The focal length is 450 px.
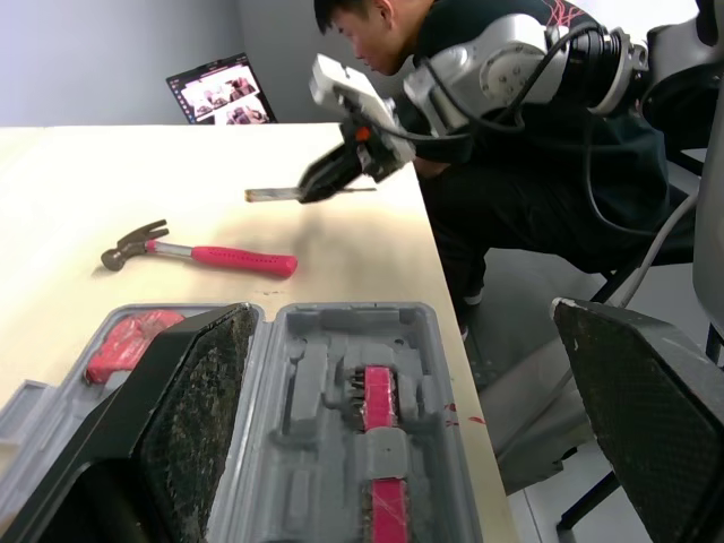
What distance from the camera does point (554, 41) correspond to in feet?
1.066

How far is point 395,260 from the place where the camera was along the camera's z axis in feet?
1.293

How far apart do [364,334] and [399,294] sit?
62 millimetres

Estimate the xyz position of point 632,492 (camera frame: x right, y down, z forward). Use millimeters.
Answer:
(45, 37, 75)

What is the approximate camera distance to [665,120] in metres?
0.323

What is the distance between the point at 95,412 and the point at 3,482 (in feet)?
0.746

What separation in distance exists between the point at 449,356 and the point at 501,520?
107 mm

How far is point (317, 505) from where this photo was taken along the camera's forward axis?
21.7cm

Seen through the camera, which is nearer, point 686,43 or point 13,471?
point 13,471

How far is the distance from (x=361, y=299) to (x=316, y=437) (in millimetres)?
132

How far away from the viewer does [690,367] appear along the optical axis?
6.6 cm

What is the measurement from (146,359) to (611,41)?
37.7cm

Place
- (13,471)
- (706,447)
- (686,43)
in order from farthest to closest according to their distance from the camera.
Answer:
(686,43) > (13,471) > (706,447)

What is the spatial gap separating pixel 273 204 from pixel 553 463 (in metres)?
0.373

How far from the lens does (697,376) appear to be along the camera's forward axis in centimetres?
6.4

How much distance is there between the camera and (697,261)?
261mm

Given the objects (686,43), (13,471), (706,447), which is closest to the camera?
(706,447)

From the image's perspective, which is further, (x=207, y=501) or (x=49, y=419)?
(x=49, y=419)

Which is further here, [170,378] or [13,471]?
[13,471]

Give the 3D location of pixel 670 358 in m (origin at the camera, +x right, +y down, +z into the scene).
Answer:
(0.047, 0.013, 0.068)

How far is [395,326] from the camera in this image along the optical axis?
1.037ft

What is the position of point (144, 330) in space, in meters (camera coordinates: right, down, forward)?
(-0.151, 0.040, 0.302)

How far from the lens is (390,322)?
318mm
